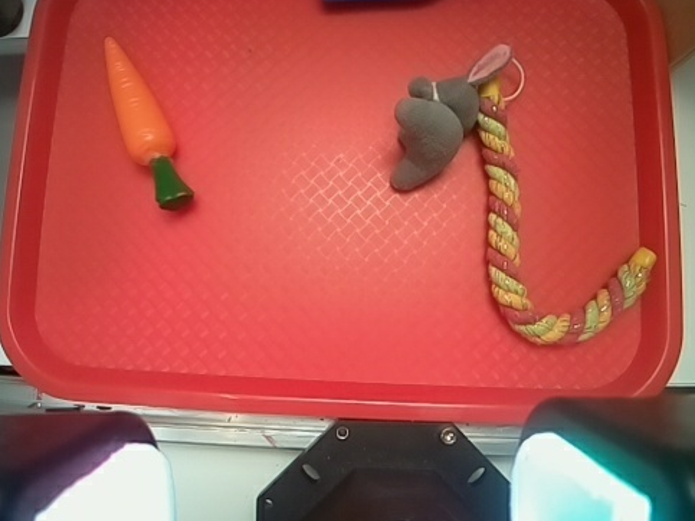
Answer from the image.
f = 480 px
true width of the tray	26 centimeters.
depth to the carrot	30 centimeters.
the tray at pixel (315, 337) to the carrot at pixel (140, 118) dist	18 centimeters.
